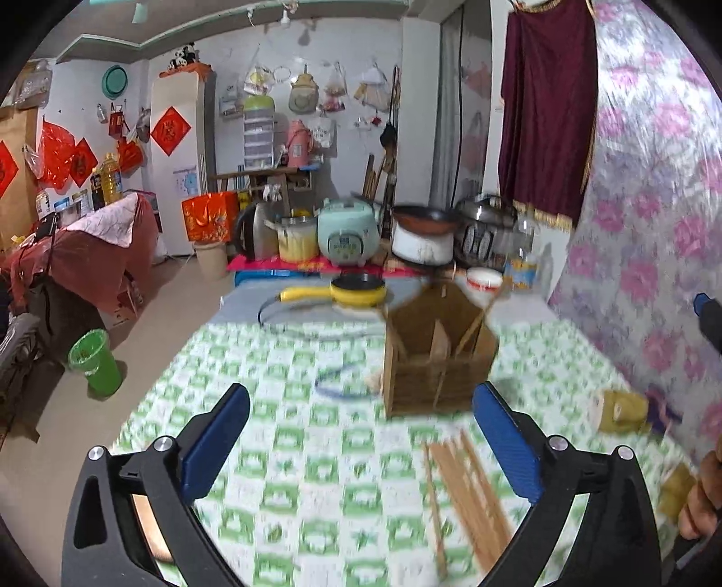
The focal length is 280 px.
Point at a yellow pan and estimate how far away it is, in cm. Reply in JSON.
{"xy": [357, 290], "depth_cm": 70.0}
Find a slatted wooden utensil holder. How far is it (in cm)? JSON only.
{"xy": [442, 347], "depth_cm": 33.9}
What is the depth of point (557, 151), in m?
0.628
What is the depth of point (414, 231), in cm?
87.1
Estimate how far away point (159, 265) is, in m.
2.064
